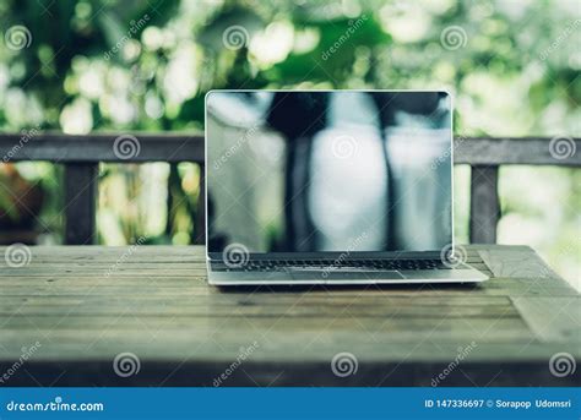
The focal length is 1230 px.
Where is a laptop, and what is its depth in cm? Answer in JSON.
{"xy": [330, 189], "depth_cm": 149.6}
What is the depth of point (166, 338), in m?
1.174
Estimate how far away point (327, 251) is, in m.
1.487
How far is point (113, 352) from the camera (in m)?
1.142
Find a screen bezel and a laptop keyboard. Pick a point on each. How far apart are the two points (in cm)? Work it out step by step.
Screen bezel: pixel (326, 254), depth: about 148.6 cm
Laptop keyboard: pixel (335, 265), depth: about 146.7 cm
Gap across the image: about 1.6 cm
Depth gap = 148.6 - 146.7 = 1.9 cm
Straight-line distance = sqrt(gap across the image^2 + depth gap^2) = sqrt(1.6^2 + 1.9^2) = 2.5 cm
